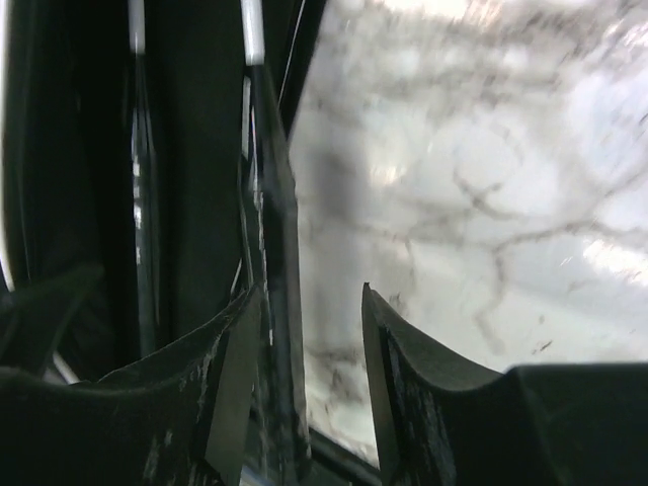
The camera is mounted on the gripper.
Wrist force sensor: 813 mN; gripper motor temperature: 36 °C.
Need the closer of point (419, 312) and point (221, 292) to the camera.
point (419, 312)

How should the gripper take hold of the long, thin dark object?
Gently, across its narrow width.

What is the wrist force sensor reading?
813 mN

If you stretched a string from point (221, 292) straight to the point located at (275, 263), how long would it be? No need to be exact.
10 cm

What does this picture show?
Dark gripper fingers are reaching toward a long, thin, shiny dark object at the edge of a white marbled surface with grey veins.

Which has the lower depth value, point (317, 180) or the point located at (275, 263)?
the point located at (275, 263)

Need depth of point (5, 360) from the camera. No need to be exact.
16 cm

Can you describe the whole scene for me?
The right side is a glossy white surface with grey marble-like veins, and the left side is mostly black with long, thin, shiny dark shapes running through it. Two dark gripper fingers come in from the bottom of the view. Bright reflections show on the marbled surface, and the picture is a bit blurry.

